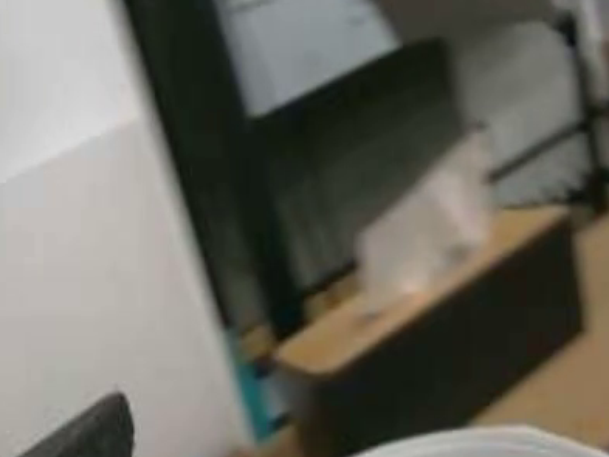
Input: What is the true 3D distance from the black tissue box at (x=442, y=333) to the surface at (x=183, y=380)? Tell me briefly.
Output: I'd say 0.213 m.
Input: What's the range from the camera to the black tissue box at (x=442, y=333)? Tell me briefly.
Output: Roughly 0.507 m from the viewpoint.
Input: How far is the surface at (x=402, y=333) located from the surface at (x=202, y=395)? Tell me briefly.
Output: Approximately 0.189 m.
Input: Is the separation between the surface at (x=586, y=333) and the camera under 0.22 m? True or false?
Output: False
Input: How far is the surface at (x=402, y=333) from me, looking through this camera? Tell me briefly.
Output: 0.493 m.
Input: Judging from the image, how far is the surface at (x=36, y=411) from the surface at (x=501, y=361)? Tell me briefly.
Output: Close to 0.341 m.
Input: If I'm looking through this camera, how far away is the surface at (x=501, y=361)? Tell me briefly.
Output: 0.522 m from the camera.
